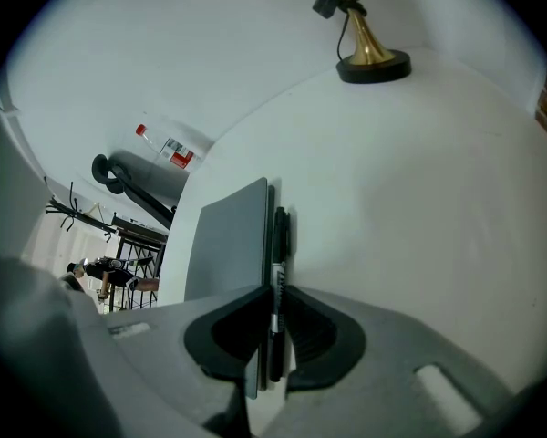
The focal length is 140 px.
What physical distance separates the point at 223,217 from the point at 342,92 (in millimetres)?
263

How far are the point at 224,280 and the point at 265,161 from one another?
168mm

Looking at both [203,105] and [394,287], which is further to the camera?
[203,105]

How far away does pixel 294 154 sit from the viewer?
163 millimetres

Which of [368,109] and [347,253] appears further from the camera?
[368,109]

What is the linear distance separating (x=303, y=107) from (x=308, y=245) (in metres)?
0.234

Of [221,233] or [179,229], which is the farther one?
[179,229]

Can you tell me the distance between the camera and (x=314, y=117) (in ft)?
0.550

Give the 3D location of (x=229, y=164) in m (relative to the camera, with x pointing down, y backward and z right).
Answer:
(-0.113, -0.269, -0.093)

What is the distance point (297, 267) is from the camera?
0.364 feet

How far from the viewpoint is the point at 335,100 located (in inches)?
6.18

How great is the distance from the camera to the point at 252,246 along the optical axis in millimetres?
127

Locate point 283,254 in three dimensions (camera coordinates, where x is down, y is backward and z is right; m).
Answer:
(0.031, -0.120, 0.008)

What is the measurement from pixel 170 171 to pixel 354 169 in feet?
2.480

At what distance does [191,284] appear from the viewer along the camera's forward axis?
0.172 meters

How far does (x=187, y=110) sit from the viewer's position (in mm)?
313

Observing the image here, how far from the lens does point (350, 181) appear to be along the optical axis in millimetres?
109

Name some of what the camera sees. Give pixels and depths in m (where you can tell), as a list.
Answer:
- white table [425,210]
- black pen [281,241]: 0.123 m
